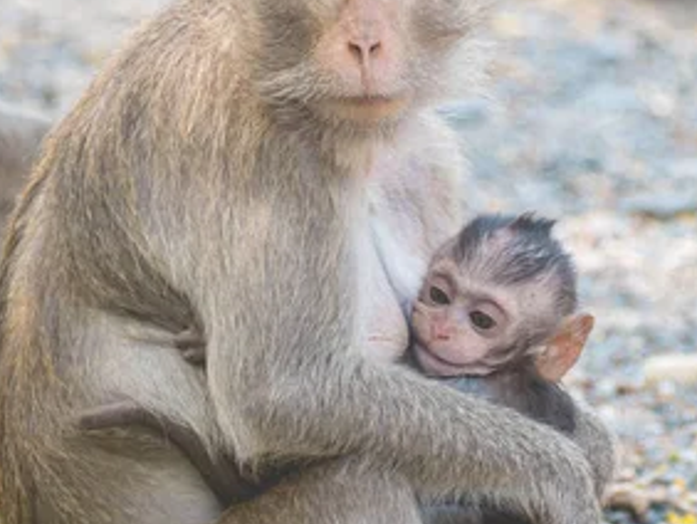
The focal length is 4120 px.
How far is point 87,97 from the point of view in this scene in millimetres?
7834

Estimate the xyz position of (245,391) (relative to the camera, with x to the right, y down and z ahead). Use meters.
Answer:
(-0.18, 0.23, 7.17)

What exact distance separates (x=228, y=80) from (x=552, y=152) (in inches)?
300

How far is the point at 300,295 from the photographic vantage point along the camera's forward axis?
7219 mm

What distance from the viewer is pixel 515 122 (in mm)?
15418

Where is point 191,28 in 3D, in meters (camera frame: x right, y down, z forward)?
(-0.29, -0.43, 7.65)

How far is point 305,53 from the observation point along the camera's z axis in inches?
288

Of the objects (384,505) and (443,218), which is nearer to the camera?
(384,505)

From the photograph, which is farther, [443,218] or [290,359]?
[443,218]

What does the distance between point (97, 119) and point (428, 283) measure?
2.75 ft

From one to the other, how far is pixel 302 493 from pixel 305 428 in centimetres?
12

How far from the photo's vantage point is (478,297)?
7.91 meters

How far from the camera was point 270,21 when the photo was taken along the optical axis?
739 centimetres

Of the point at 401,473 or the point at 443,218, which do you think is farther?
the point at 443,218

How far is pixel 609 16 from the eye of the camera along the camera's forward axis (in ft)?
55.9

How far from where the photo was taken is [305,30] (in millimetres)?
7333

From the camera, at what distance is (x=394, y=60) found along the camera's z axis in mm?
7304

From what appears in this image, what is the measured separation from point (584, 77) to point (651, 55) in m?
0.40

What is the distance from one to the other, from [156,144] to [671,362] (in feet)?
15.0

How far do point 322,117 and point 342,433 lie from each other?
22.6 inches

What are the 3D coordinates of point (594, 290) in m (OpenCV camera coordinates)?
(0.77, 0.09, 12.85)
